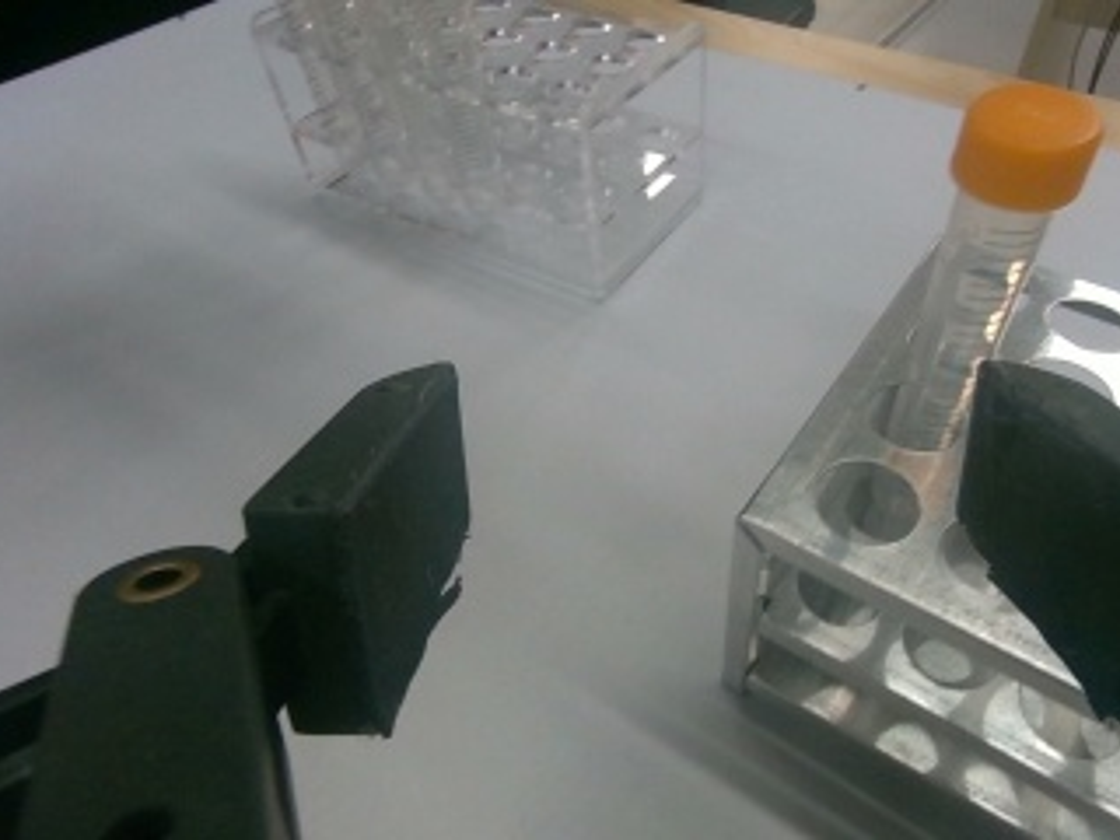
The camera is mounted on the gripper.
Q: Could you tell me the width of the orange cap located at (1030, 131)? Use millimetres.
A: 20mm
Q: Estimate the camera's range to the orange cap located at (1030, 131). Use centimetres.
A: 11.5cm
